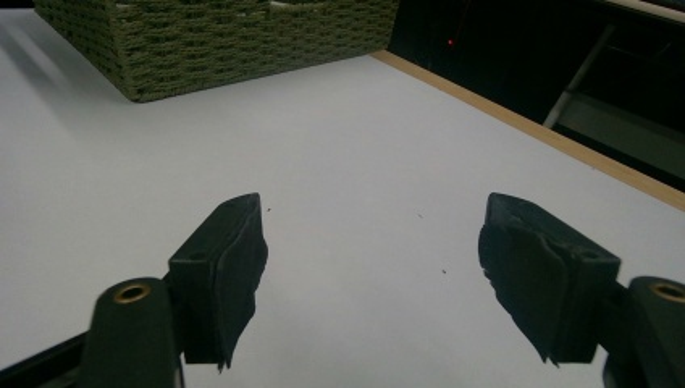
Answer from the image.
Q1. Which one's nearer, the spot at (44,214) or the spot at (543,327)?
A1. the spot at (543,327)

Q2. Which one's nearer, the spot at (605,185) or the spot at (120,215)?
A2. the spot at (120,215)

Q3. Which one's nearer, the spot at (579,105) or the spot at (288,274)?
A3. the spot at (288,274)

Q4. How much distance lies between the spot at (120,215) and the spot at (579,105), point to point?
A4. 66.8 inches

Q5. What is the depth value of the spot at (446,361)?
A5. 7.3 inches

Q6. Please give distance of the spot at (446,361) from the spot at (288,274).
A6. 3.9 inches

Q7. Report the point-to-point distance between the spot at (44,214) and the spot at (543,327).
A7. 10.3 inches

